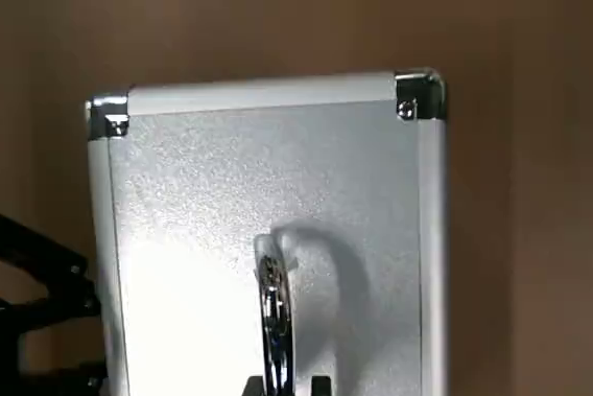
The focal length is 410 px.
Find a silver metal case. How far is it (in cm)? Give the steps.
Pixel: (328, 162)
Endpoints: (99, 278), (445, 257)
Apparent size = sqrt((445 - 99)^2 + (278 - 257)^2) = 347 px
True size ≈ 15.4 cm
Depth = focal length * true size / apparent size = 410 * 15.4 / 347 = 18.2 cm
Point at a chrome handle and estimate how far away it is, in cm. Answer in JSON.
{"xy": [273, 274], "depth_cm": 14.8}
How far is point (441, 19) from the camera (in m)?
0.31
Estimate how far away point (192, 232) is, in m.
0.18
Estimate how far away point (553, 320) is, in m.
0.32
